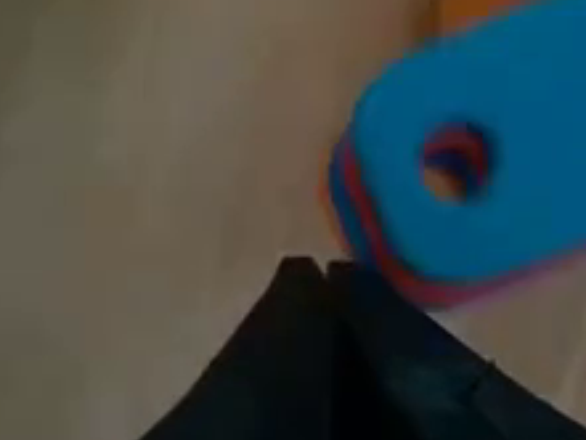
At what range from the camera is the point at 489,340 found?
182mm

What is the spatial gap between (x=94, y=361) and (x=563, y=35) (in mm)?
82

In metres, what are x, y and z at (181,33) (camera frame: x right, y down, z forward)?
(-0.019, -0.032, 0.145)

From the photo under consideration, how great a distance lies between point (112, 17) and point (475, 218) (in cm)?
6.7

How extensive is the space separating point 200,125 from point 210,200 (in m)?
0.013

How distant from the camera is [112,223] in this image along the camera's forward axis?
13.3 centimetres

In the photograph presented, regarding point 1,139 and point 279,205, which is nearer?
point 1,139

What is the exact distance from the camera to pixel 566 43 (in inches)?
4.56

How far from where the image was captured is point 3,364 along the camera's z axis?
0.120 m

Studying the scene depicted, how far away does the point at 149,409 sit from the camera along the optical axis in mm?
133

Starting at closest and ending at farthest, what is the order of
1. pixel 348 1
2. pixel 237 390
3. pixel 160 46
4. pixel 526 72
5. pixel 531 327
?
pixel 237 390 → pixel 526 72 → pixel 160 46 → pixel 348 1 → pixel 531 327

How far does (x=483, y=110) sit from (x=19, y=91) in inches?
2.66

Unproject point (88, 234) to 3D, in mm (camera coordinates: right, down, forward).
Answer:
(-31, 2, 131)

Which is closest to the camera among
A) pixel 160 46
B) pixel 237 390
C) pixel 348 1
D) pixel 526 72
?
pixel 237 390

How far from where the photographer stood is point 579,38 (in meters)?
0.116

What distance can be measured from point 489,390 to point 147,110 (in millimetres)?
83

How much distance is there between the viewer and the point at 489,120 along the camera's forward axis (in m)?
0.116

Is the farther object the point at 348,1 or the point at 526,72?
the point at 348,1

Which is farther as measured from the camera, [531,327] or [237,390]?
[531,327]

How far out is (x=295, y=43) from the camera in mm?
160

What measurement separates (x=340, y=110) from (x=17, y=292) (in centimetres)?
7.2

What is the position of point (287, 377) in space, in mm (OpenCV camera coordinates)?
(-1, 13, 74)

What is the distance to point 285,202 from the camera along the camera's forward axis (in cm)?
15.4
